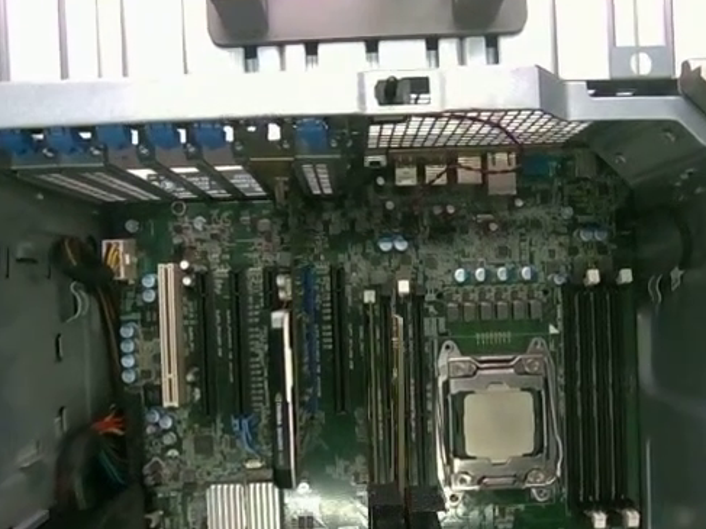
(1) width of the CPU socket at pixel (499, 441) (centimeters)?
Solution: 8 cm
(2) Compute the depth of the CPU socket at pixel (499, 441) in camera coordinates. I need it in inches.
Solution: 14 in
